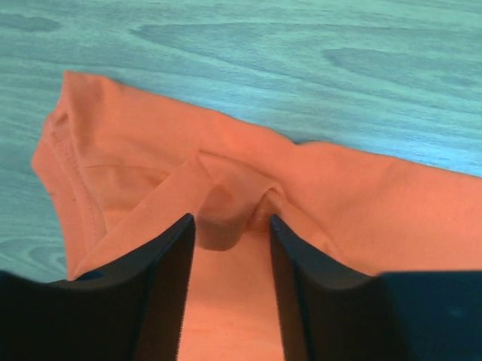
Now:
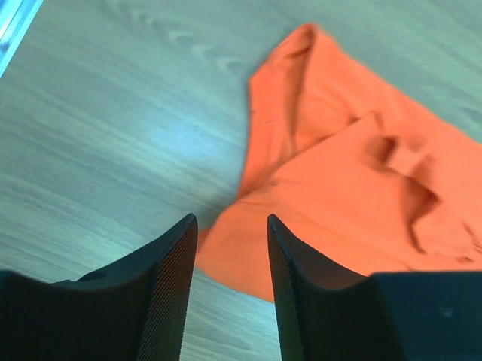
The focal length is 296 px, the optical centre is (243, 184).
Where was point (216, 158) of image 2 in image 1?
hidden
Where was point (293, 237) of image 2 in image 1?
on the gripper
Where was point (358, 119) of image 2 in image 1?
hidden
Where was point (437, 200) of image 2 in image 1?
hidden
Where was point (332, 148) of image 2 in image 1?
hidden
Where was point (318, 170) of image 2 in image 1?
hidden
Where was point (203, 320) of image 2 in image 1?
out of view
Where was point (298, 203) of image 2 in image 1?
out of view
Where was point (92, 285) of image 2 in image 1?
on the gripper
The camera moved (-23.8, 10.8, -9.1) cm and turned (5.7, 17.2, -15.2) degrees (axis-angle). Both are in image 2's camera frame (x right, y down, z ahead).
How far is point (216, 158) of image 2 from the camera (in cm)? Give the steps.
Match in image 1: hidden, so can't triangulate
Estimated depth: about 24.6 cm
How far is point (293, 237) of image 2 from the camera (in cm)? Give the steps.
Match in image 1: it moves with the camera, so can't triangulate
Estimated depth: about 11.1 cm
